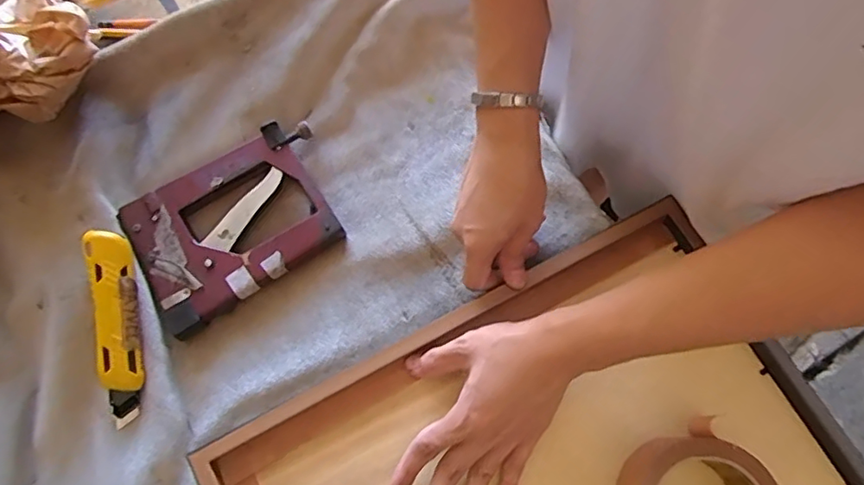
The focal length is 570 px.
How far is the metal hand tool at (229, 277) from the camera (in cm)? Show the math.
Opposite edges: (127, 238), (311, 132)
Real span parallel to the image plane ≈ 18.5 cm
Span in the image = √((311 - 127)² + (238 - 132)²) = 212 px
Depth = focal length × real span / span in the image = 570 × 18.5 / 212 = 49.7 cm
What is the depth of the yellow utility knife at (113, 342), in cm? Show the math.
Opposite edges: (100, 229), (123, 428)
Real span parallel to the image plane ≈ 16.0 cm
Span in the image = √((123 - 100)² + (428 - 229)²) = 200 px
Depth = focal length × real span / span in the image = 570 × 16.0 / 200 = 45.6 cm
